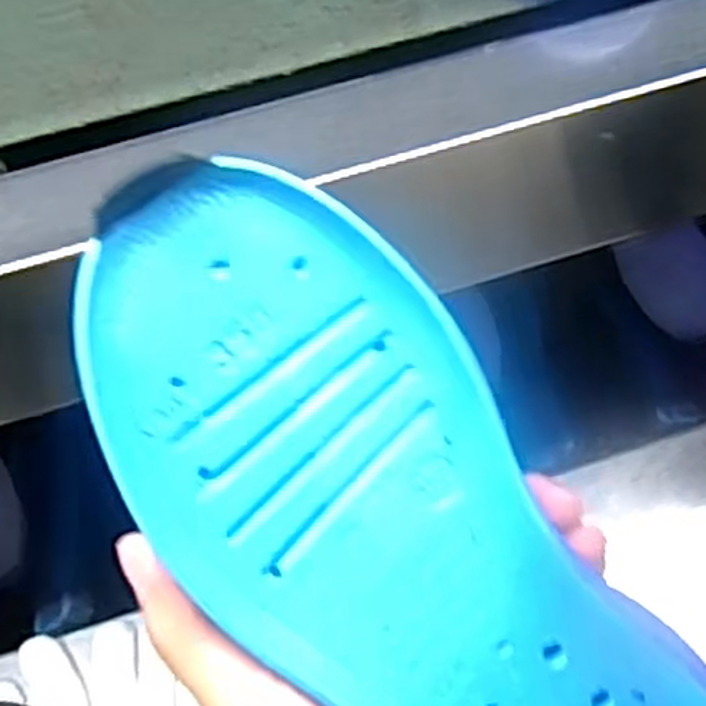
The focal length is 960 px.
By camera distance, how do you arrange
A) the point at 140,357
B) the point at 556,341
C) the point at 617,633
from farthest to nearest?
1. the point at 556,341
2. the point at 617,633
3. the point at 140,357

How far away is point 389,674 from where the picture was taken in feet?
0.868

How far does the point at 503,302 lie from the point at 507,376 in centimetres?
5.6

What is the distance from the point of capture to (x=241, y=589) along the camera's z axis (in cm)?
25.8

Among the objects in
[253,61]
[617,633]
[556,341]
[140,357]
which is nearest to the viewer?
[140,357]

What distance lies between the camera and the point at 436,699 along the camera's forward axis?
26.7cm

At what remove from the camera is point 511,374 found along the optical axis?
73.0 cm

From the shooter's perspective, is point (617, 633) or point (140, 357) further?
point (617, 633)

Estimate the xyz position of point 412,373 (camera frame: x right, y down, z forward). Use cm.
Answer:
(1.7, 0.5, 26.2)

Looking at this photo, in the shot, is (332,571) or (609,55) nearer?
(332,571)

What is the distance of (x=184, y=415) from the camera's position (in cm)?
25.1

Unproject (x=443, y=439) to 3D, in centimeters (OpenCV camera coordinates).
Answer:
(2.5, 2.3, 26.4)

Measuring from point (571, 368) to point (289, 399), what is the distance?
50.8 cm

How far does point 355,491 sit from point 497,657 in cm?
5.9

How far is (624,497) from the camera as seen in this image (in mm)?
681

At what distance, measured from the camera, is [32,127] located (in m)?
0.359

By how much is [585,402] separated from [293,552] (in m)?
0.503

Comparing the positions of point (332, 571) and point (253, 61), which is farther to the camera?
point (253, 61)

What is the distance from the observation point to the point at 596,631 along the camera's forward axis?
0.272 m

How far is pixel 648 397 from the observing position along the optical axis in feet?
2.395

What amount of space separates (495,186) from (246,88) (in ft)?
1.374

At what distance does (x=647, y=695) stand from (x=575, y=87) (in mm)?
195

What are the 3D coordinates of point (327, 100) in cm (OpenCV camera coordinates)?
(-0.9, -9.1, 34.1)
